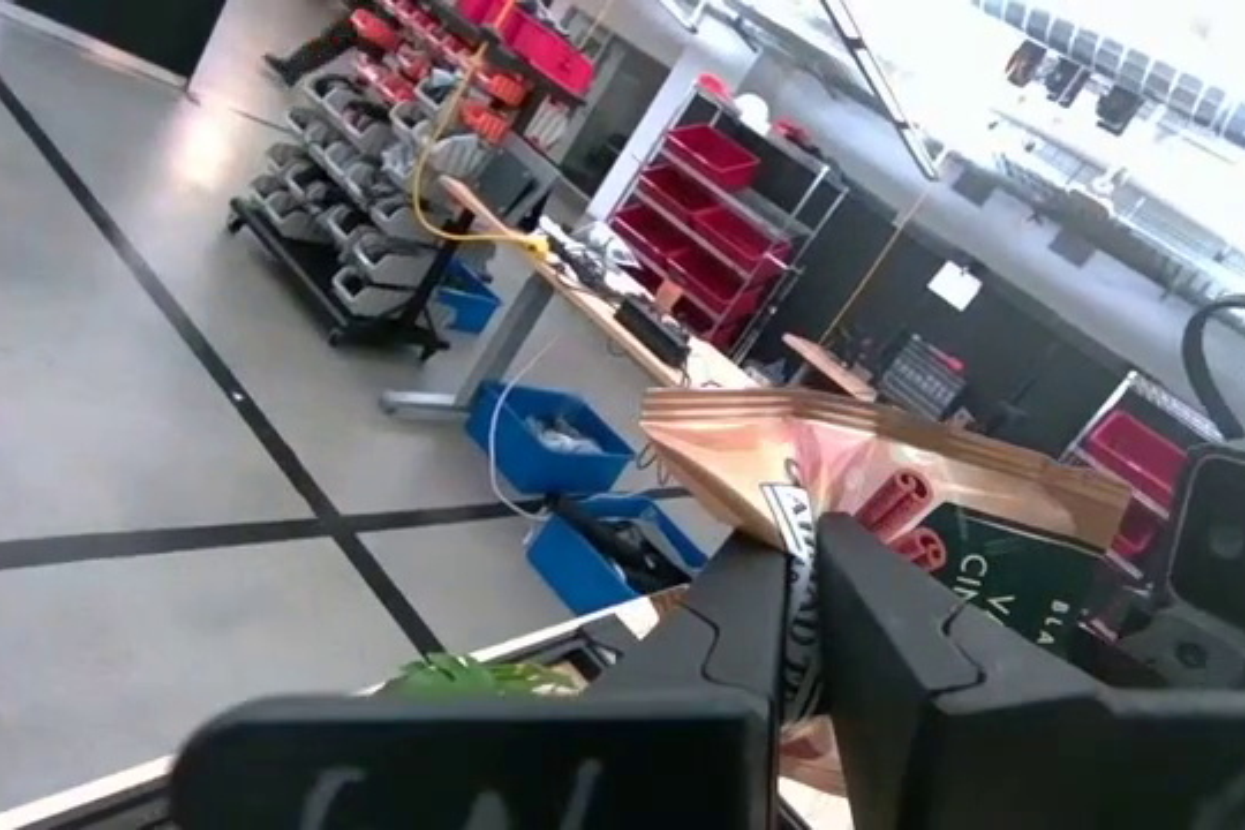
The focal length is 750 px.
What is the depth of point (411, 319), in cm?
300.3
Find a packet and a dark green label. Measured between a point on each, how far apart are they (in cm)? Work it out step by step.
Packet: at (999, 517), depth ≈ 11.0 cm
Dark green label: at (1020, 572), depth ≈ 11.0 cm
Difference in the image plane ≈ 0.9 cm
Depth difference = 11.0 - 11.0 = 0.0 cm
Straight-line distance = √(difference in the image plane² + depth difference²) = √(0.9² + 0.0²) = 0.9 cm
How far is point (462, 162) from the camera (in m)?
2.60
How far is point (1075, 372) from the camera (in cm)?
455.6
